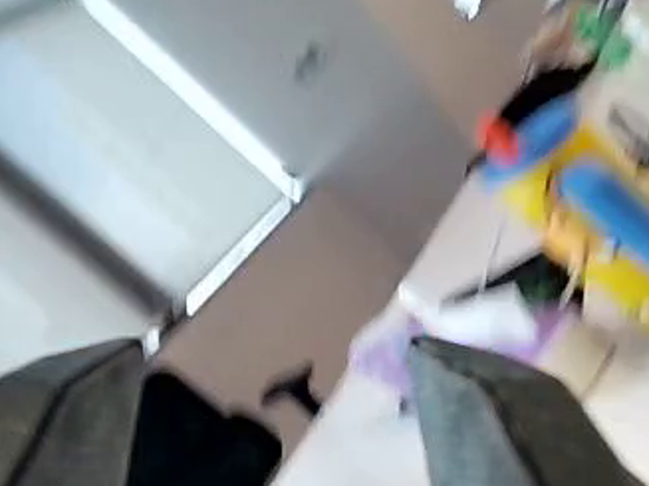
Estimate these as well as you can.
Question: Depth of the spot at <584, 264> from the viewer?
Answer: approx. 47.8 centimeters

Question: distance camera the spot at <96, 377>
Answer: approx. 7.6 centimeters

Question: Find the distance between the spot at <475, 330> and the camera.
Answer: approx. 55.5 centimeters

